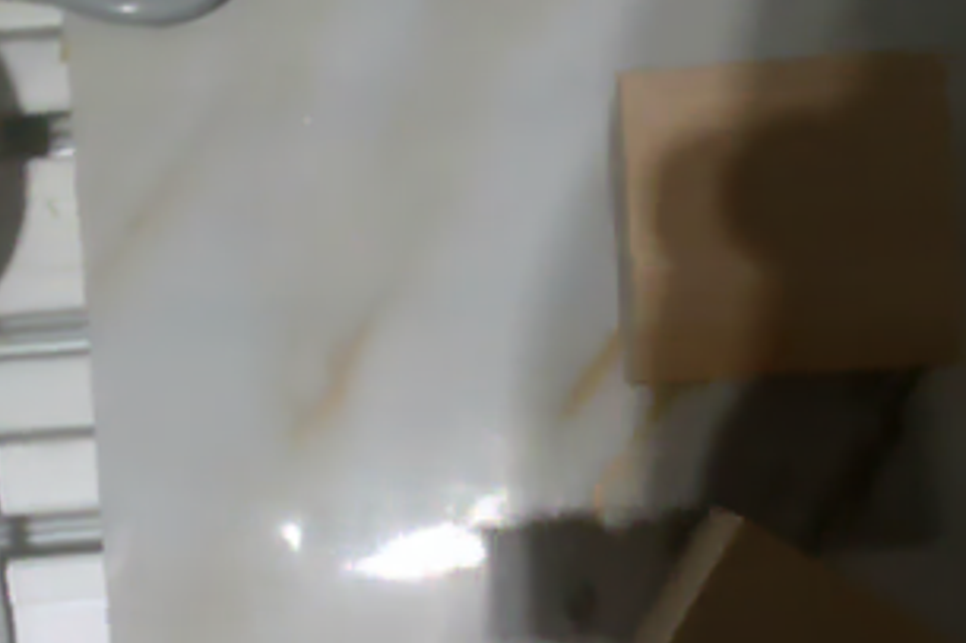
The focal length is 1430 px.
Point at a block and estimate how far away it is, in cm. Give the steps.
Location: (790, 153)
Edges: (626, 227), (957, 206)
Size in the image = √((957 - 626)² + (227 - 206)²) = 332 px
True size ≈ 6.1 cm
Distance = focal length · true size / size in the image = 1430 · 6.1 / 332 = 26.3 cm
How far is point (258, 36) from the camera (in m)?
0.326
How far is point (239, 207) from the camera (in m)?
0.326
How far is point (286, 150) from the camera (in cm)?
32.6
